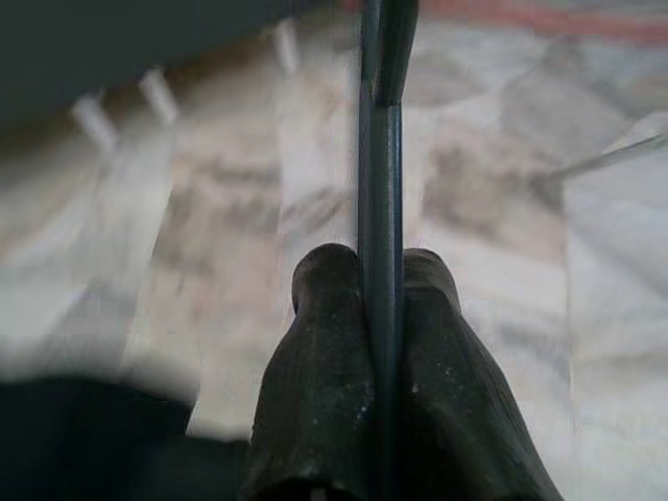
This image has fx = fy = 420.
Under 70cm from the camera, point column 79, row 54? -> No
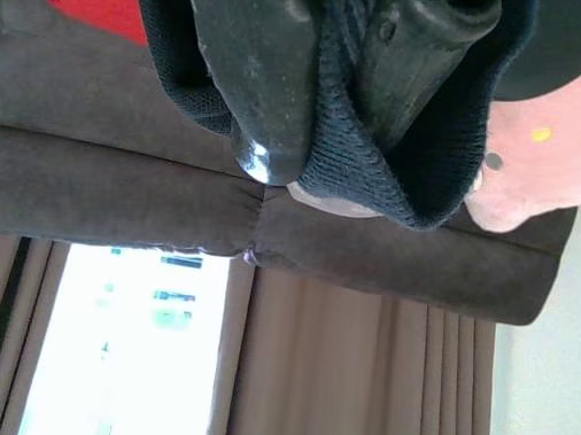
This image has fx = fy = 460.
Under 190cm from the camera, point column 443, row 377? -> Yes
